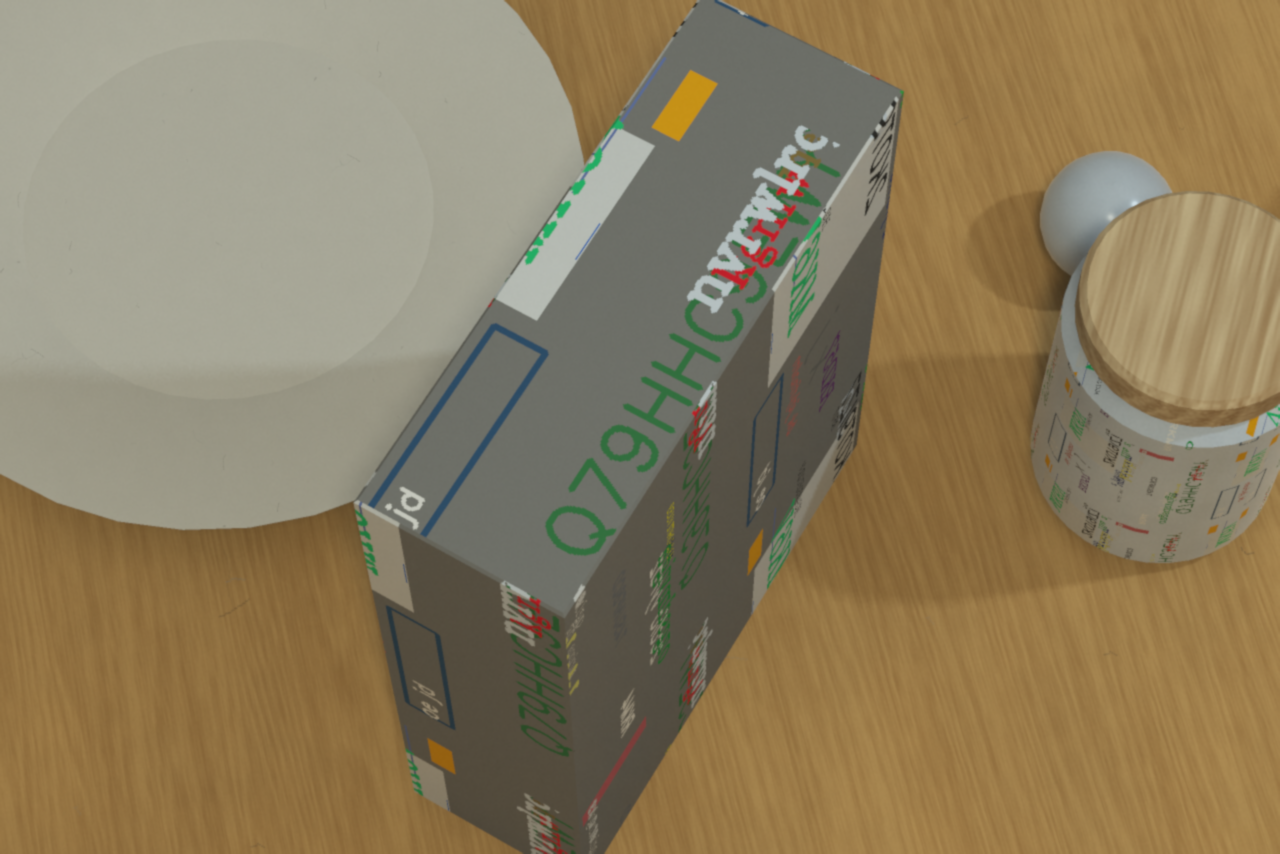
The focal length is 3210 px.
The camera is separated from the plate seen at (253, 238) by 40.6 in.
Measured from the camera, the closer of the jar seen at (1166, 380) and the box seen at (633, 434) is the box.
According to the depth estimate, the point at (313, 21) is 41.8 in from the camera.
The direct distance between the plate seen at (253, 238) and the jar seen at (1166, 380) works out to 12.1 in.
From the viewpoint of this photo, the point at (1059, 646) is 38.4 in away.
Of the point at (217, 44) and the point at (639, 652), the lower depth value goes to the point at (639, 652).
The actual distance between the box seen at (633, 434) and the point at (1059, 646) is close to 9.9 in.
